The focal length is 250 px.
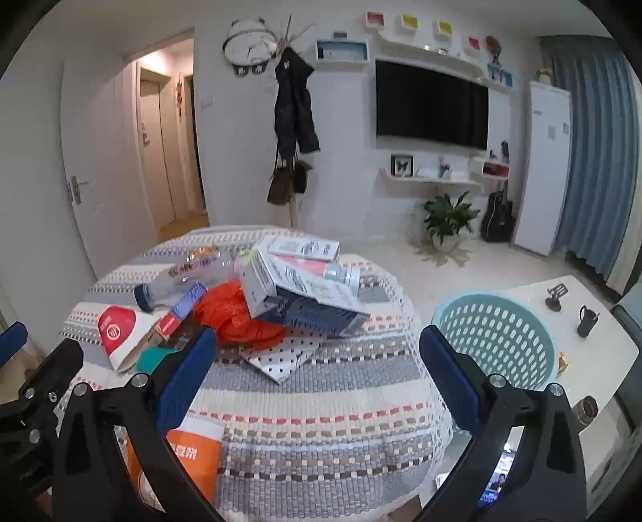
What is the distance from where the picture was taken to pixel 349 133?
1650 millimetres

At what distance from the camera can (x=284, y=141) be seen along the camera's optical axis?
1259 mm

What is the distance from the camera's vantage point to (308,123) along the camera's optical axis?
124.4 centimetres

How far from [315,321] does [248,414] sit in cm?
11.8

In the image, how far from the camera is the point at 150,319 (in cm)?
25.2

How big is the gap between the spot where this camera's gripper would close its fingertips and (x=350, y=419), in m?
0.125

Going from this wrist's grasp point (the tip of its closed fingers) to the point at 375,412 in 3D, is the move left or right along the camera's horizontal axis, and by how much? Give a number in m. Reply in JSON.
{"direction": "right", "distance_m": 0.050}

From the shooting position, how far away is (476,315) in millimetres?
441

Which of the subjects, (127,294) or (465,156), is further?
(465,156)

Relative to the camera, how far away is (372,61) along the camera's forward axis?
1367 mm

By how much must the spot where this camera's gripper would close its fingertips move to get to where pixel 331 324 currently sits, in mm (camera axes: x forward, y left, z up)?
(134, -11, -33)

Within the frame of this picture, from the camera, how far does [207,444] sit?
0.440ft

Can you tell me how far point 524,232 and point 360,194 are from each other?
170.0cm

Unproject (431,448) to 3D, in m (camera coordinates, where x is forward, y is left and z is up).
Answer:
(0.155, -0.098, -0.166)

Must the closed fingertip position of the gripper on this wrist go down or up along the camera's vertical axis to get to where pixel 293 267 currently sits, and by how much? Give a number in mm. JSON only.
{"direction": "up", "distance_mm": 30}

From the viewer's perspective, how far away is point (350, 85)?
147.0 cm

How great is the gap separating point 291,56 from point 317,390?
1.604m

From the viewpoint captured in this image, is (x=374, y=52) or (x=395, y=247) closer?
(x=374, y=52)

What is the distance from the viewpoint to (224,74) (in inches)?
51.97

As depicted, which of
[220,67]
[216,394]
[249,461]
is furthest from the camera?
[220,67]

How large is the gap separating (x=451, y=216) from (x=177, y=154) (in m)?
3.229

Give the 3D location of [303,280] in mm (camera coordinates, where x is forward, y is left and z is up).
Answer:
(231, 16, -19)

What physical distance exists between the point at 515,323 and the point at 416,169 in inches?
68.69

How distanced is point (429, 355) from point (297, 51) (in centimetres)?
194.9

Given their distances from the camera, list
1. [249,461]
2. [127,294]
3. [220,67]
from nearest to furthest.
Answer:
[249,461]
[127,294]
[220,67]

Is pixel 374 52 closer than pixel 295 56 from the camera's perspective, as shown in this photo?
No

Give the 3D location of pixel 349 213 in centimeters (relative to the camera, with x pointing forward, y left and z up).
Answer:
(195.1, -23.0, 38.3)
